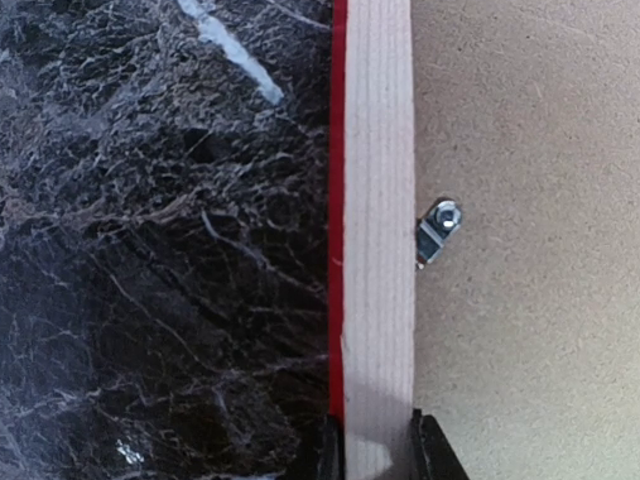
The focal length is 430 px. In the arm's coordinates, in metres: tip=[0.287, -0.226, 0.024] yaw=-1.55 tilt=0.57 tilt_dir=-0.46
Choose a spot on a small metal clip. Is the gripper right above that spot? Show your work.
Small metal clip: at (441, 221)
Where the gripper would land: (364, 421)
Error right in the picture ≈ 0.020 m
Error up in the picture ≈ 0.051 m
Picture right, in the arm's axes = (cos(yaw), sin(yaw)) = (cos(-1.55), sin(-1.55)) = (0.021, -1.000)
Picture up, in the arm's axes = (-sin(yaw), cos(yaw)) = (1.000, 0.021)
Move = error right × picture right + error up × picture up = 0.020 × (0.021, -1.000) + 0.051 × (1.000, 0.021) = (0.051, -0.019) m
Goal = tip + move = (0.287, -0.226) + (0.051, -0.019) = (0.338, -0.245) m
Distance to move = √(0.051² + (-0.019)²) = 0.054 m
Lined up (within 0.02 m)? 0.054 ≥ 0.02, so no
